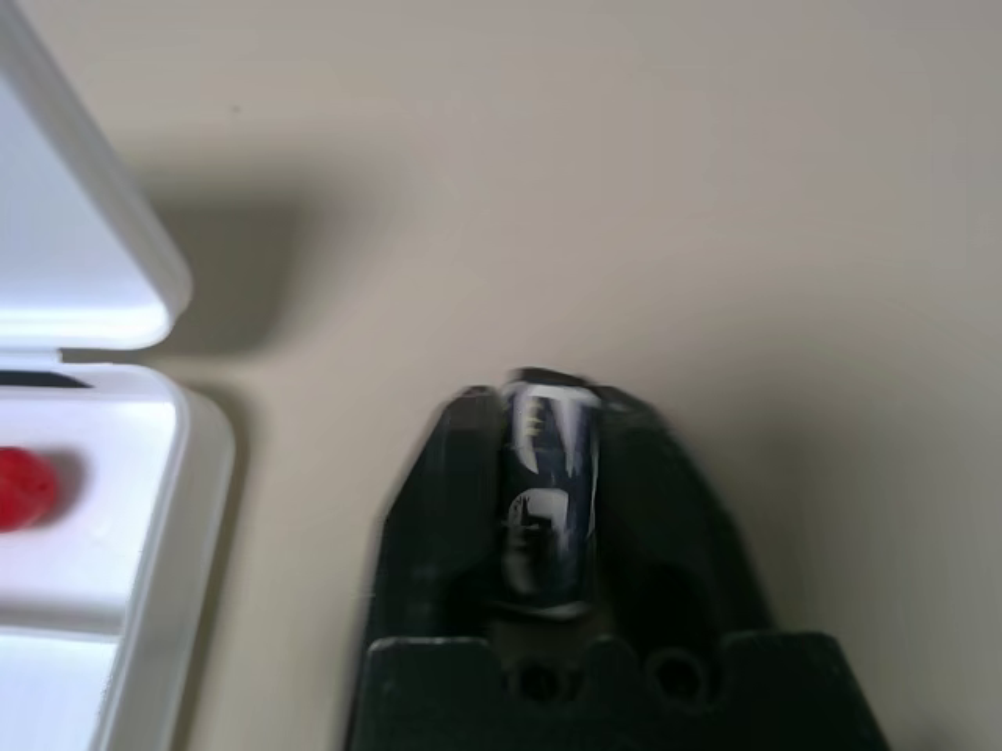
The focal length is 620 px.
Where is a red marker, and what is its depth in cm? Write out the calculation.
Pixel: (28, 485)
Opposite edges: (28, 451), (28, 524)
Size in the image = 524 - 451 = 73 px
Physical size ≈ 1.4 cm
Distance from the camera = focal length * physical size / size in the image = 620 * 1.4 / 73 = 11.9 cm
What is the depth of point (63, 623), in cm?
10.8
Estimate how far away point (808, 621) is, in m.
0.10
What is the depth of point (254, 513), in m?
0.12
